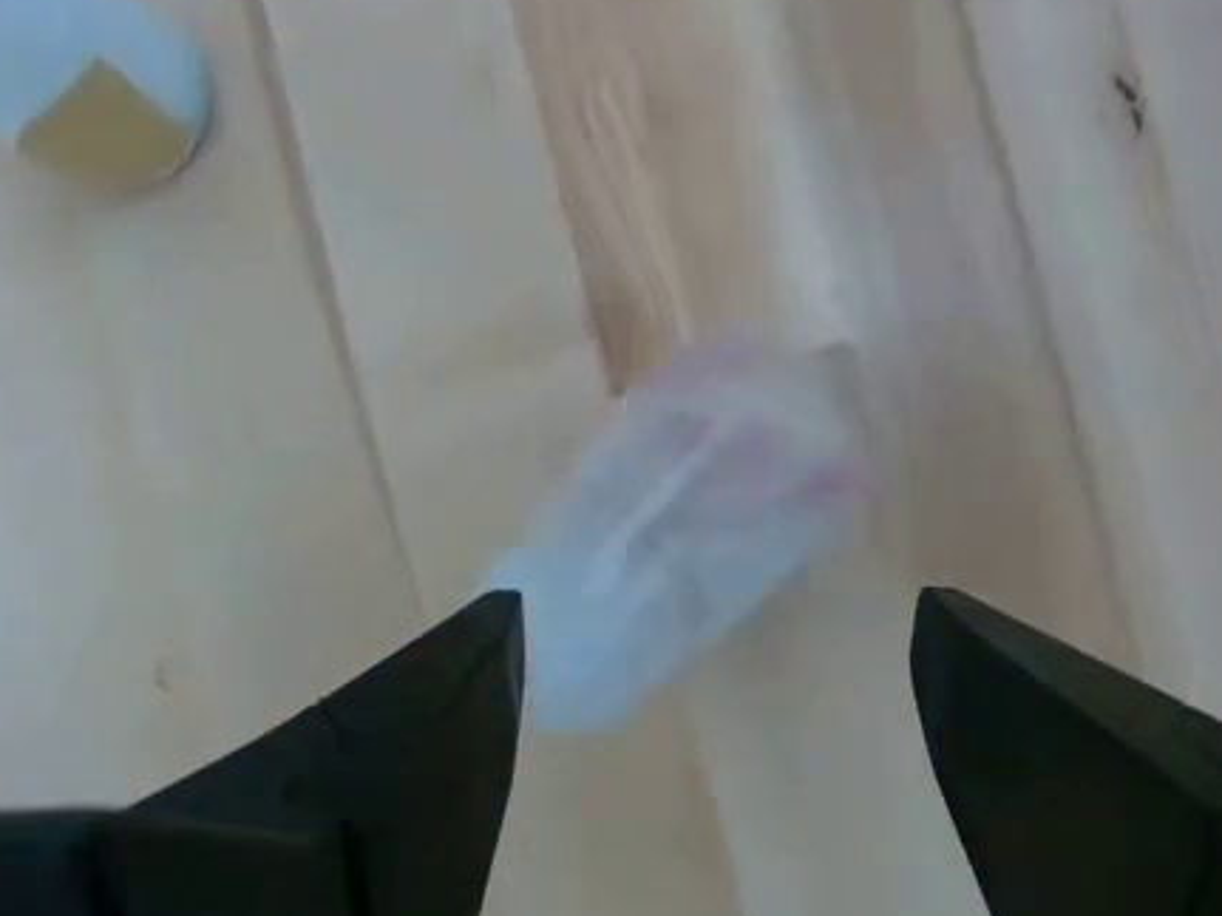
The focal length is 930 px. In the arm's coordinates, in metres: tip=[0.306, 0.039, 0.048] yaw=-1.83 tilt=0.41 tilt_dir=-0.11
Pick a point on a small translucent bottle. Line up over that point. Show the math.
Small translucent bottle: at (684, 528)
Spot straight below the gripper: (714, 598)
Error right in the image ≈ -0.005 m
Error up in the image ≈ 0.013 m
Image right, in the arm's axes = (cos(yaw), sin(yaw)) = (cos(-1.83), sin(-1.83)) = (-0.256, -0.967)
Image up, in the arm's axes = (-sin(yaw), cos(yaw)) = (0.967, -0.256)
Move = error right × image right + error up × image up = -0.005 × (-0.256, -0.967) + 0.013 × (0.967, -0.256) = (0.014, 0.002) m
Goal = tip + move = (0.306, 0.039) + (0.014, 0.002) = (0.320, 0.041) m
Length of the move = √(0.014² + 0.002²) = 0.014 m
Lined up before moving (within 0.02 m)? 0.014 < 0.02, so yes
